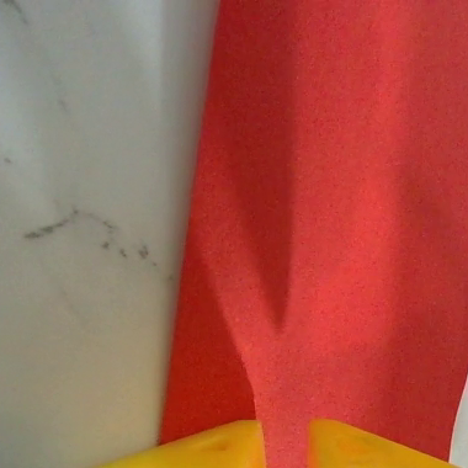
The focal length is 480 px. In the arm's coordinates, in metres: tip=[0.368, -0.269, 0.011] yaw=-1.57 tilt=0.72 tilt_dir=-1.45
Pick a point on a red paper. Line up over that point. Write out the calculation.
Red paper: at (371, 126)
Where the gripper would land: (281, 442)
Offset right in the image ≈ 0.019 m
Offset up in the image ≈ 0.059 m
Image right, in the arm's axes = (cos(yaw), sin(yaw)) = (cos(-1.57), sin(-1.57)) = (0.001, -1.000)
Image up, in the arm's axes = (-sin(yaw), cos(yaw)) = (1.000, 0.001)
Move = offset right · image right + offset up · image up = 0.019 · (0.001, -1.000) + 0.059 · (1.000, 0.001) = (0.059, -0.019) m
Goal = tip + move = (0.368, -0.269) + (0.059, -0.019) = (0.427, -0.288) m
Length of the move = √(0.059² + (-0.019)²) = 0.062 m
Lined up before moving (within 0.02 m)? 0.062 ≥ 0.02, so no
